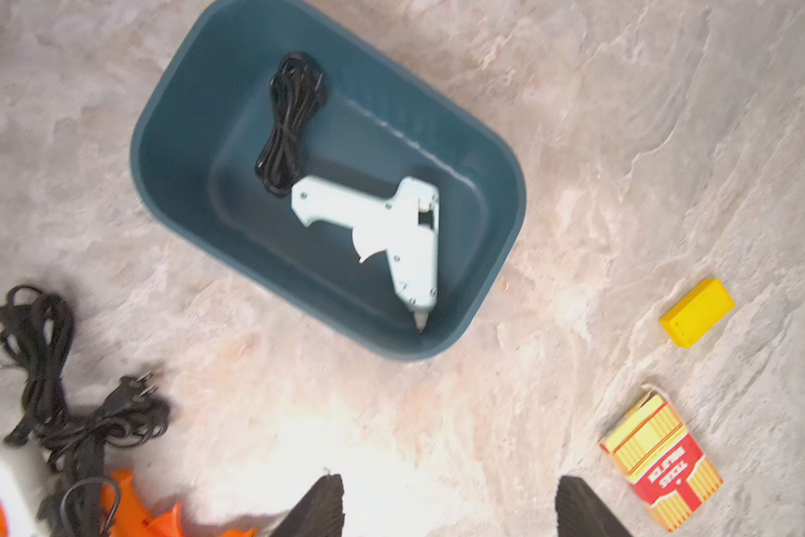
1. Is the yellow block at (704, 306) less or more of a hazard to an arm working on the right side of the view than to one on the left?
more
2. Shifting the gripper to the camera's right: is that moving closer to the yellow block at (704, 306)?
yes
